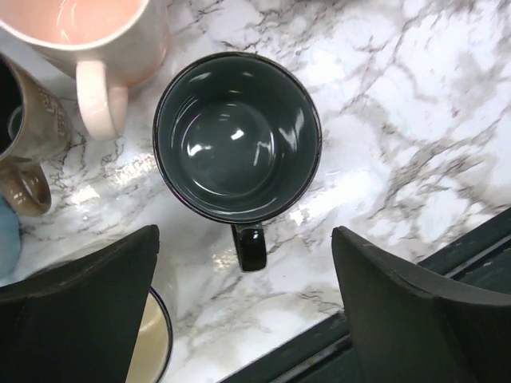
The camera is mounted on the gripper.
Q: What's the approach distance from the fingertips to the white handle? Measure in centimetres.
A: 5.8
Q: In gripper-forward terms, how far away is the small brown mug located at (34,121) from the tips? Measure in centimetres.
A: 4.6
Q: What is the remaining forward travel for the fingers to reach the cream mug located at (107,43)? Measure in centimetres.
A: 7.0
